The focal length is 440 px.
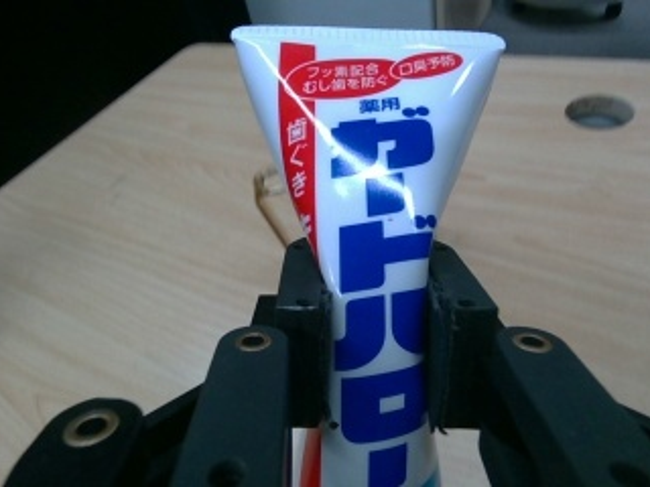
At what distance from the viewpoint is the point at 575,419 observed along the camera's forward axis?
5.3 centimetres

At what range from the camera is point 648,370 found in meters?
0.220

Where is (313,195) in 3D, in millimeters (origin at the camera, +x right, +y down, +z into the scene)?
(-2, -9, 83)

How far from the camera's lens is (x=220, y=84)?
1.802 ft

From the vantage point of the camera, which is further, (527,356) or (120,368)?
(120,368)

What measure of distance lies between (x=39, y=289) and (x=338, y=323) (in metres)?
0.370

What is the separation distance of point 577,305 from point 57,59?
1.535 m

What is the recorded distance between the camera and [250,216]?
367 mm

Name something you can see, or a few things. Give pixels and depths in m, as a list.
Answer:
- tube (376, 234): 0.083 m

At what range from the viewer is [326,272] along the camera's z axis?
0.084 metres

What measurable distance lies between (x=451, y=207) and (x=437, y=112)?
0.252 m

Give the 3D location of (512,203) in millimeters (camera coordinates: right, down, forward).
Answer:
(134, -28, 313)

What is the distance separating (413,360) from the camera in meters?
0.086

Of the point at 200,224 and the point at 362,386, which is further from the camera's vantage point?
the point at 200,224

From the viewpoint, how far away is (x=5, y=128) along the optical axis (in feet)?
4.129

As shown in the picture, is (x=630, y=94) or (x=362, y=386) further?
(x=630, y=94)

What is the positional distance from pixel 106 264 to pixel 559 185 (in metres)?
0.358

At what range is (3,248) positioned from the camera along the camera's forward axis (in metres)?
0.418
